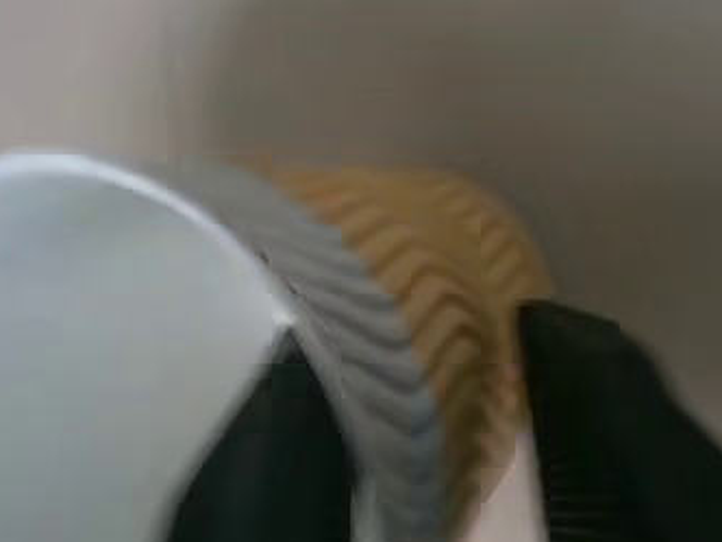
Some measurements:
Estimate the camera's range to the spot at pixel [712, 477]. I need it in meters. Answer in JSON.
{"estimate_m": 0.069}
I'd like the distance from the camera to the spot at pixel [720, 458]. I need it in meters. Answer in JSON.
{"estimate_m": 0.070}
What's the as-the-crow-flies distance from the spot at pixel [403, 508] to the spot at pixel [207, 64] (meters)? Answer in JSON.
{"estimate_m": 0.131}
What is the depth value of the spot at pixel [464, 360] (meters)? Answer in JSON.
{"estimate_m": 0.089}
